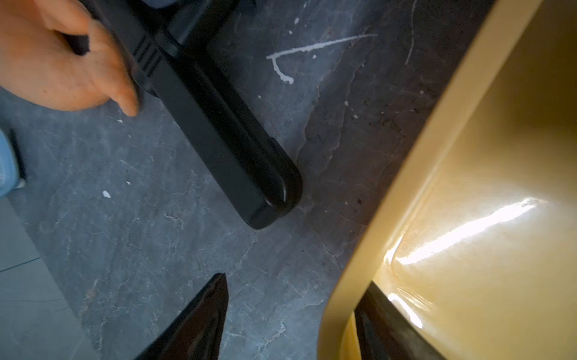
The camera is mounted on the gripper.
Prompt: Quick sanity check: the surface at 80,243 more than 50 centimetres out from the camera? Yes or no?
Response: no

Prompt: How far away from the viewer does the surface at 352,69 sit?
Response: approx. 12.1 centimetres

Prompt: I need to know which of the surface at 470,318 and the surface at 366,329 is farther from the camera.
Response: the surface at 470,318

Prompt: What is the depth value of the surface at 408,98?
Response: approx. 11.5 centimetres

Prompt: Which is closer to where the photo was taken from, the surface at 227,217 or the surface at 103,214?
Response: the surface at 227,217

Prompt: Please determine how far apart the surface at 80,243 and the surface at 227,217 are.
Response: approx. 19.1 centimetres

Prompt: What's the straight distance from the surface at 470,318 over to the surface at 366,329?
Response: approx. 8.3 centimetres

